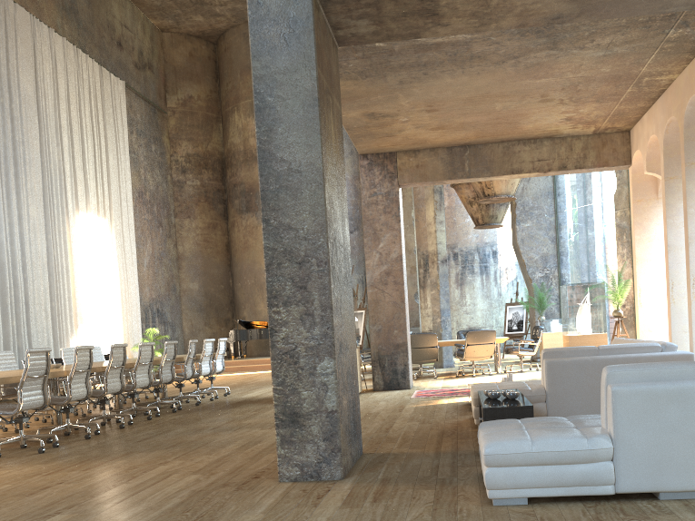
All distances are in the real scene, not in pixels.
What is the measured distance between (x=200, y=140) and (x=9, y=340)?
13.6m

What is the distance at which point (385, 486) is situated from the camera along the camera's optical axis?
4.93m

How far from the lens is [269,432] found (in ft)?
26.8

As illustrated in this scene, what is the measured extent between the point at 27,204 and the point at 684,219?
1387 centimetres

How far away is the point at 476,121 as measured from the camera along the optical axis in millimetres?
11556

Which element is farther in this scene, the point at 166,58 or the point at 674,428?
the point at 166,58

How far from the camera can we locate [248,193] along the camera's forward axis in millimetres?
27756

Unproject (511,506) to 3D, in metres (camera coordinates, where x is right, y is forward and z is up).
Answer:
(0.88, 4.13, -1.32)

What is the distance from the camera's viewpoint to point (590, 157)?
1274 centimetres

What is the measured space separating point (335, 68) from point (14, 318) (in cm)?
1284

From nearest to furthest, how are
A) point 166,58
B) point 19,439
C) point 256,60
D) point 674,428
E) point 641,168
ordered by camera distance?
point 674,428
point 256,60
point 19,439
point 641,168
point 166,58

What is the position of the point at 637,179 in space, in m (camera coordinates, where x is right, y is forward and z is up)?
(4.54, 12.67, 1.26)

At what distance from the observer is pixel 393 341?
12.9 metres

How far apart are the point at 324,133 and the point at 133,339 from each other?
18653 millimetres

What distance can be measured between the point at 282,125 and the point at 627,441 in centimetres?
299

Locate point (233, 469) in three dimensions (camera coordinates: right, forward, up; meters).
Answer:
(-0.87, 5.94, -1.59)

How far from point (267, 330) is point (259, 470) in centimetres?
1985

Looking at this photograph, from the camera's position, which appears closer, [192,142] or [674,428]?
[674,428]

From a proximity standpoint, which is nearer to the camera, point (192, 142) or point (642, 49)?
point (642, 49)

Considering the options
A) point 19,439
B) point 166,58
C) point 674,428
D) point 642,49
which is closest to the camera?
point 674,428

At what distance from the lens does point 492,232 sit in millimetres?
26417

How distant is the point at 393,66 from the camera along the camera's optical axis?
9.04 meters

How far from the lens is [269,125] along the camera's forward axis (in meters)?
5.50
